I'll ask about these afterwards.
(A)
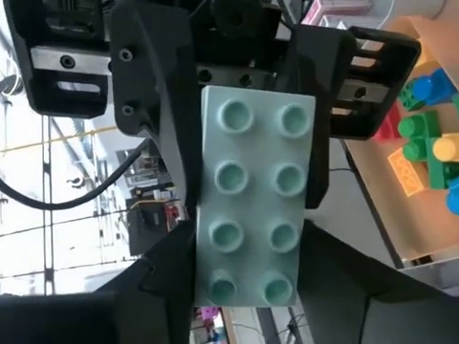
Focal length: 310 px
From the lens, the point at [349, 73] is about 160 mm away.
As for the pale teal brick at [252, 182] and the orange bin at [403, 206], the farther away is the orange bin.
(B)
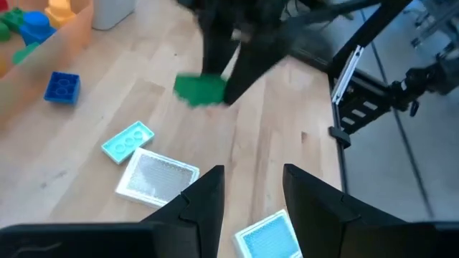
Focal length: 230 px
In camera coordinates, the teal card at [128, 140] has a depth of 319 mm.
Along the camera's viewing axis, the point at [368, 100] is 684 mm out.
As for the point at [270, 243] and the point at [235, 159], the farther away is the point at [235, 159].
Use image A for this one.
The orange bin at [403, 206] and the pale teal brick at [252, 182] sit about 450 mm from each other.
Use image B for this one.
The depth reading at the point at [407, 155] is 2126 mm.
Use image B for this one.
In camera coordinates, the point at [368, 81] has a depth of 684 mm.
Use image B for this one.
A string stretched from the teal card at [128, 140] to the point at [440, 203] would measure 2571 mm.
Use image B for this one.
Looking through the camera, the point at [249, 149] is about 405 mm away.
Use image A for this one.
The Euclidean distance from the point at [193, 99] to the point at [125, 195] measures 4243 mm.
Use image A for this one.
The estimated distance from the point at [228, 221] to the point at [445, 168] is 379 mm.
